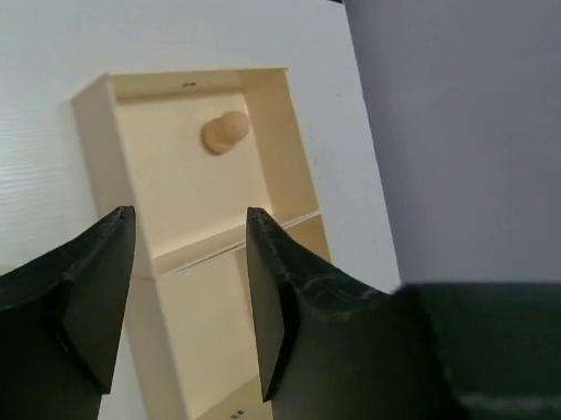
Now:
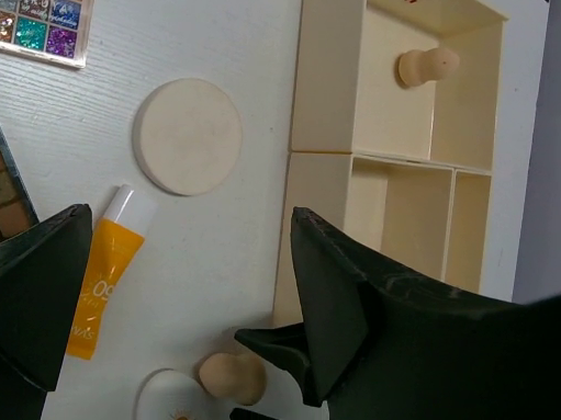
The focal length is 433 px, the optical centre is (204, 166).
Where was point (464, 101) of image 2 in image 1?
[279, 147]
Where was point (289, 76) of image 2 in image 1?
[88, 206]
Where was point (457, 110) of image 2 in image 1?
[276, 156]
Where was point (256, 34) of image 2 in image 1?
[36, 185]
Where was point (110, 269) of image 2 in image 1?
out of view
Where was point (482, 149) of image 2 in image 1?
[305, 190]
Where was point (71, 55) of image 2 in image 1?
out of view
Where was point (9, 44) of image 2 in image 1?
out of view
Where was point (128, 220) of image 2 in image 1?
out of view
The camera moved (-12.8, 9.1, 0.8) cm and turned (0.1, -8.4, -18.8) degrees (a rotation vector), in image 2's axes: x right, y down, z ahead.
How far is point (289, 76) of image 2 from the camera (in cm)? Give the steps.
Match in image 1: (88, 206)
Lens distortion: small
With the camera's turn undone = (88, 206) rotated by (-0.1, 8.4, 18.8) degrees = (146, 177)
Shift in x = 146 - 289 = -143 px
Pixels from centre = 146 - 204 = -58 px
Depth = (focal length * move right - pixels from centre * move ahead) / shift = (433 * (-12.8) - (-58) * 0.8) / (-143) = (-5542.4 - (-46.4)) / (-143) = -5496 / (-143) = 38.4 cm
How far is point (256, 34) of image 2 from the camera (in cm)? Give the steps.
Match in image 1: (36, 185)
Lens distortion: small
With the camera's turn undone = (36, 185) rotated by (-0.1, 8.4, 18.8) degrees = (107, 142)
Shift in x = 107 - 256 = -149 px
Pixels from centre = 107 - 204 = -97 px
Depth = (focal length * move right - pixels from centre * move ahead) / shift = (433 * (-12.8) - (-97) * 0.8) / (-149) = (-5542.4 - (-77.6)) / (-149) = -5464.8 / (-149) = 36.7 cm
